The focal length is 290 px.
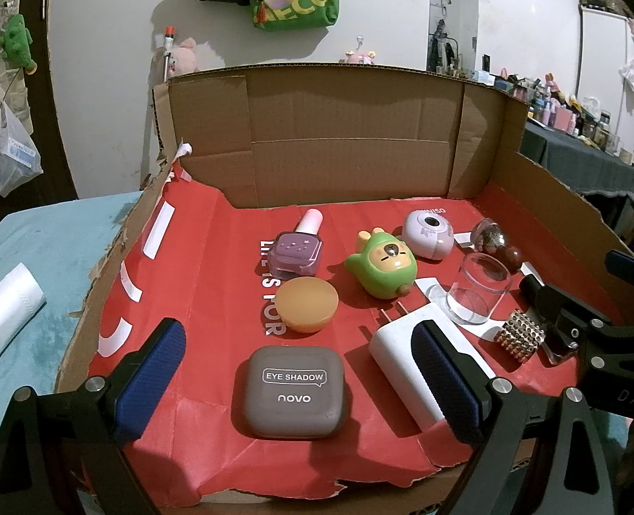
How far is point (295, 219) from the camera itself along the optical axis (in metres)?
0.27

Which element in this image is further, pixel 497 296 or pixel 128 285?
pixel 497 296

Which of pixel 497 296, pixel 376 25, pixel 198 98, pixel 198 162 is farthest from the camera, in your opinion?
pixel 376 25

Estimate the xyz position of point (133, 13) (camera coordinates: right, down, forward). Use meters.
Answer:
(-0.712, -0.966, 0.684)

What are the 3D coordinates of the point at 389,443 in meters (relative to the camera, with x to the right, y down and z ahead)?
(0.037, 0.091, 0.120)

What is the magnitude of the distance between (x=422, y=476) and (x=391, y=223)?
21.4 centimetres

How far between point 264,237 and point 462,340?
173mm

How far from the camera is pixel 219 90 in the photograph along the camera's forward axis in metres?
0.21

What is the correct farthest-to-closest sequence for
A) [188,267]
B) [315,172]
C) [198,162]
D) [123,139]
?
[123,139]
[315,172]
[198,162]
[188,267]

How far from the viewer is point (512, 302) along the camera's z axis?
7.59 inches

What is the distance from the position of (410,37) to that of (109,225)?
1324 mm

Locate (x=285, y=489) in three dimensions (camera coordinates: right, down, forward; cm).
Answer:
(-1.1, 10.0, 9.6)

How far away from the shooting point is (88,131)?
94.7 centimetres

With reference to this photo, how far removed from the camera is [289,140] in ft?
0.81

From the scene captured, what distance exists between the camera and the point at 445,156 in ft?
0.91

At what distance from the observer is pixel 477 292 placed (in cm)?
16.3

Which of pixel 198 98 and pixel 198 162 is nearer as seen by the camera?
pixel 198 98

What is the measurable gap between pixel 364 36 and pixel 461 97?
1.03m

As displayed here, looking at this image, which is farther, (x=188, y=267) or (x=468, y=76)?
(x=468, y=76)

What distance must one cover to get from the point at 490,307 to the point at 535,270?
11.2cm

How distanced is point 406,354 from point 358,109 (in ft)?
0.68

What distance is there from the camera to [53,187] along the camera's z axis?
897mm

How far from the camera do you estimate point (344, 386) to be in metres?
0.13
